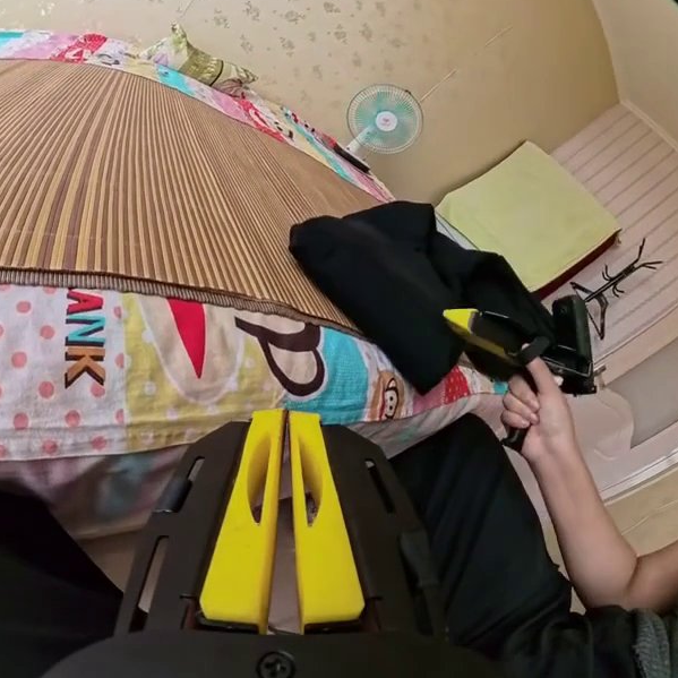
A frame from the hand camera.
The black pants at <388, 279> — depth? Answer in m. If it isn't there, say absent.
0.371
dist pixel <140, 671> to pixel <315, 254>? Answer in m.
0.379
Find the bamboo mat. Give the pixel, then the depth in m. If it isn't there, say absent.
<83, 171>, 0.246 m
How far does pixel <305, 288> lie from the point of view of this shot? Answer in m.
0.373
